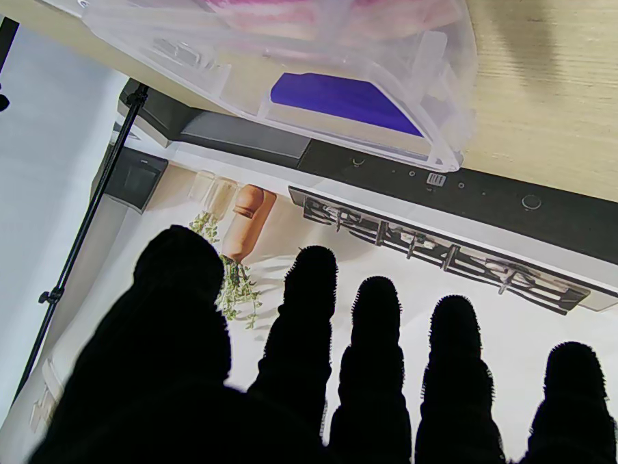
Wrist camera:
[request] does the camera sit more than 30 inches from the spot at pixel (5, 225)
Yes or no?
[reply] yes
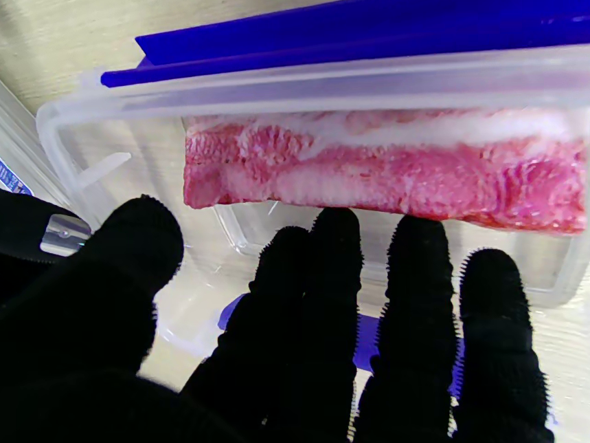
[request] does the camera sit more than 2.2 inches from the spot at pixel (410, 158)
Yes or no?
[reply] yes
